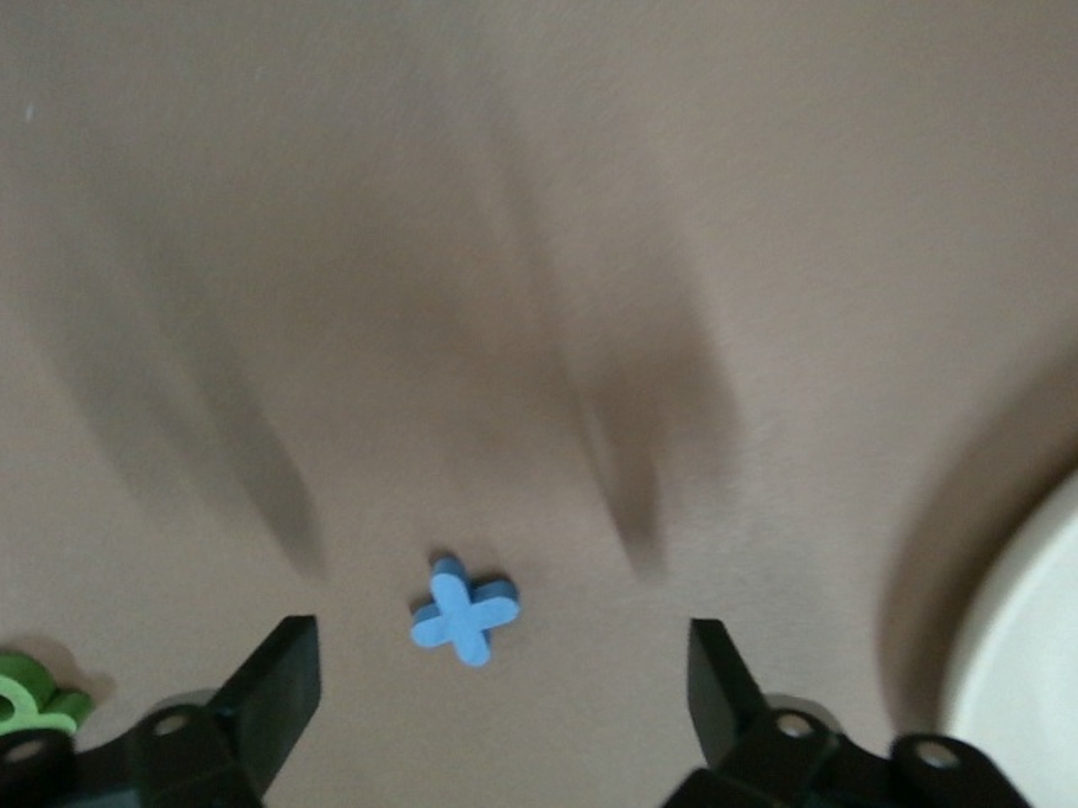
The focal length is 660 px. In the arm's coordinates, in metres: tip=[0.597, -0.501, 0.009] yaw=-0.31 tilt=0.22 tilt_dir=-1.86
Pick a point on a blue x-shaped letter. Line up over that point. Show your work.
Blue x-shaped letter: at (465, 615)
Where the gripper would land: (506, 620)
Error right in the image ≈ -0.010 m
Error up in the image ≈ 0.008 m
Image right, in the arm's axes = (cos(yaw), sin(yaw)) = (cos(-0.31), sin(-0.31)) = (0.952, -0.305)
Image up, in the arm's axes = (-sin(yaw), cos(yaw)) = (0.305, 0.952)
Move = error right × image right + error up × image up = -0.010 × (0.952, -0.305) + 0.008 × (0.305, 0.952) = (-0.007, 0.011) m
Goal = tip + move = (0.597, -0.501) + (-0.007, 0.011) = (0.590, -0.490) m
Length of the move = √((-0.007)² + 0.011²) = 0.013 m
Lined up already (within 0.02 m)? 0.013 < 0.02, so yes
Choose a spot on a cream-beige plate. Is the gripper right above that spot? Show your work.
Cream-beige plate: at (1031, 674)
Where the gripper would land: (506, 620)
Error right in the image ≈ 0.138 m
Error up in the image ≈ -0.011 m
Image right, in the arm's axes = (cos(yaw), sin(yaw)) = (cos(-0.31), sin(-0.31)) = (0.952, -0.305)
Image up, in the arm's axes = (-sin(yaw), cos(yaw)) = (0.305, 0.952)
Move = error right × image right + error up × image up = 0.138 × (0.952, -0.305) + (-0.011) × (0.305, 0.952) = (0.128, -0.053) m
Goal = tip + move = (0.597, -0.501) + (0.128, -0.053) = (0.725, -0.554) m
Length of the move = √(0.128² + (-0.053)²) = 0.139 m
Lined up (within 0.02 m)? 0.139 ≥ 0.02, so no
